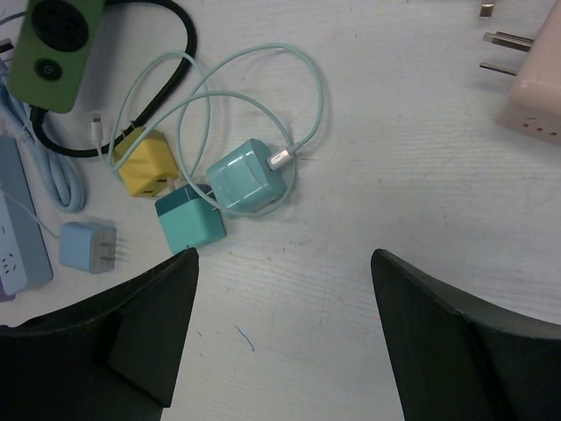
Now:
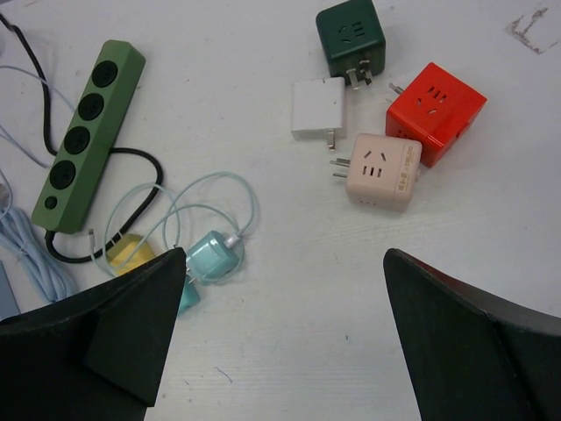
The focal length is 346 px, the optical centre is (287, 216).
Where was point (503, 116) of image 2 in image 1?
out of view
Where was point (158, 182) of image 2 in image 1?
[188, 52]
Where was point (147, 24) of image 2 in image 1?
out of view
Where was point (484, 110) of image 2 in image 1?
out of view
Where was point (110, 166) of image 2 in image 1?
[126, 21]
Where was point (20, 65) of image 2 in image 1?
out of view
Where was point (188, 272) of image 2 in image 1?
[212, 194]
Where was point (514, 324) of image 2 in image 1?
on the gripper
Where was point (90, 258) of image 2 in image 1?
[97, 153]
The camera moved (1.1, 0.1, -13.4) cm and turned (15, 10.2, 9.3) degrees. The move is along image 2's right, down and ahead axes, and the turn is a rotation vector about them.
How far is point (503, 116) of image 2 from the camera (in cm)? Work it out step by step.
Match in image 1: out of view, so can't triangulate
Depth by eye ≈ 33.1 cm
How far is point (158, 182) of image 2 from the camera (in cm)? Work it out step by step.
Match in image 1: (188, 52)
Lens distortion: small
Corrected for the turn = (188, 52) rotated by (-15, -10.2, -9.3) degrees = (110, 167)
Shift in x = 110 - 158 = -48 px
Pixels from centre = 110 - 287 = -177 px
Depth = (focal length × move right - pixels from centre × move ahead) / shift = (346 × 1.1 - (-177) × (-13.4)) / (-48) = (380.6 - 2371.8) / (-48) = -1991.2 / (-48) = 41.5 cm
